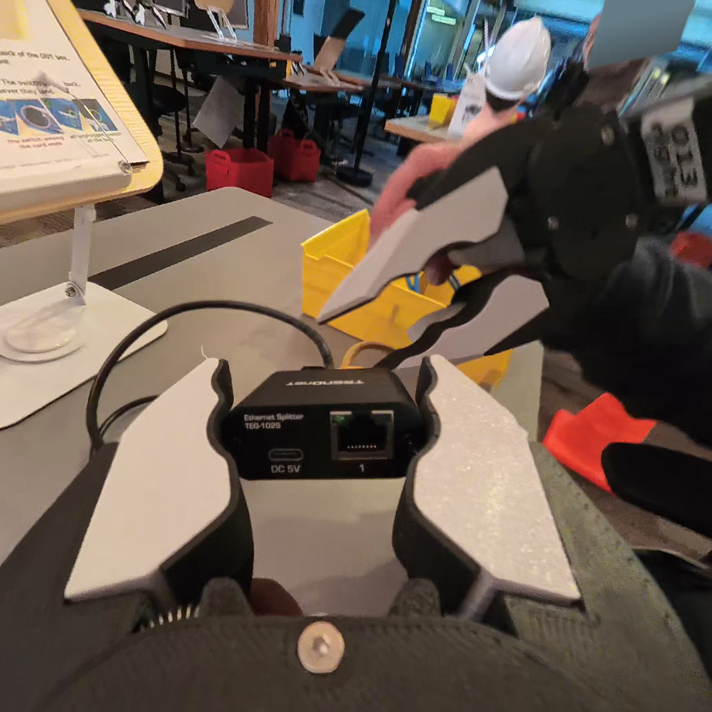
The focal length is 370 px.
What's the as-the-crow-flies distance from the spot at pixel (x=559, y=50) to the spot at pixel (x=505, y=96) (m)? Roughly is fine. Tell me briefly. The spot at pixel (x=559, y=50) and the spot at pixel (x=505, y=96) are 5.35 m apart.
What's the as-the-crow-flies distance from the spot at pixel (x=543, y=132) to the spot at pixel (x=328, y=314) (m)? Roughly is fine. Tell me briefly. The spot at pixel (x=543, y=132) and the spot at pixel (x=328, y=314) are 0.12 m apart.
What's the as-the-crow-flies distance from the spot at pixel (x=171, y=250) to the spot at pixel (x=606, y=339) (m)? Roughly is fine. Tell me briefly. The spot at pixel (x=171, y=250) and the spot at pixel (x=606, y=339) are 0.61 m apart.
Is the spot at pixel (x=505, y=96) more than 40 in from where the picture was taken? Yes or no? Yes.
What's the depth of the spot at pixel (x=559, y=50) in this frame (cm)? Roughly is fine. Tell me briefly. Seen from the camera, the spot at pixel (x=559, y=50) lies at a depth of 550 cm.
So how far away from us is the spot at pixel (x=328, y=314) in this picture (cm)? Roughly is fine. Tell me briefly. Relative to the camera, the spot at pixel (x=328, y=314) sits at a depth of 18 cm.
